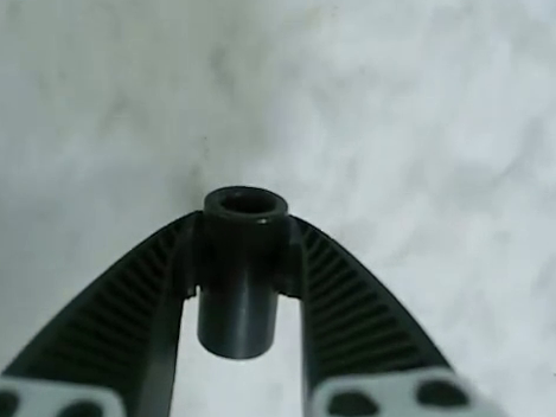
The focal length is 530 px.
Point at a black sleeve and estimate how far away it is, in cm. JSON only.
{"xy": [241, 278], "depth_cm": 11.8}
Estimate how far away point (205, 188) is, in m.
0.139
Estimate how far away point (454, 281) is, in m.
0.147
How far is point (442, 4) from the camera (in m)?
0.133
